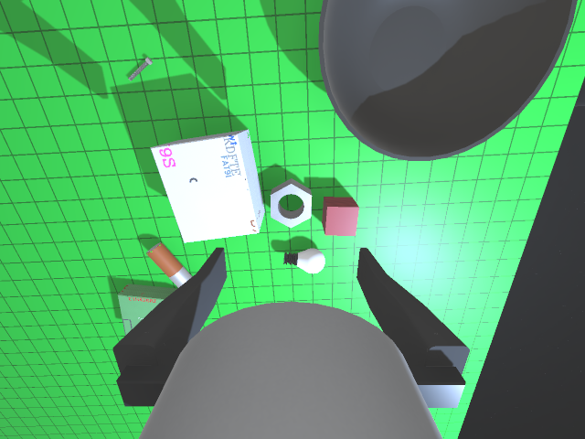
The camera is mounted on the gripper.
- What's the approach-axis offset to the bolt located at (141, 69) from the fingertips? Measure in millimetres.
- 113 millimetres
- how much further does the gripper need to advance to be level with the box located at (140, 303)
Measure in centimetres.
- 10.5 centimetres
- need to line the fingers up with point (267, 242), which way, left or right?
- left
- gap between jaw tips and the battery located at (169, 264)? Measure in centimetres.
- 18.1 centimetres
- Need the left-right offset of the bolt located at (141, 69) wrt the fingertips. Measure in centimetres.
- left by 12.5 centimetres
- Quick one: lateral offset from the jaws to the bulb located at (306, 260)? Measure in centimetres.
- right by 1.5 centimetres
